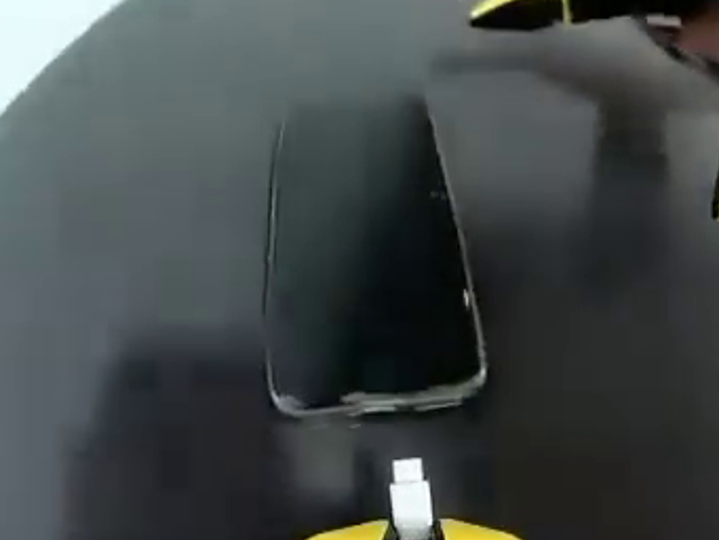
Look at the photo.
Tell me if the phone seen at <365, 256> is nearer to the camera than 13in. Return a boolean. true
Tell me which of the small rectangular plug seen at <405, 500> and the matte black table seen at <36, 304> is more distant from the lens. the matte black table
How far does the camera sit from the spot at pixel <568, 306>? approx. 16.3cm
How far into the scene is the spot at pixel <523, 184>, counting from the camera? approx. 19.8cm
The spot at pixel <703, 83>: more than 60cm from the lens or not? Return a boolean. false
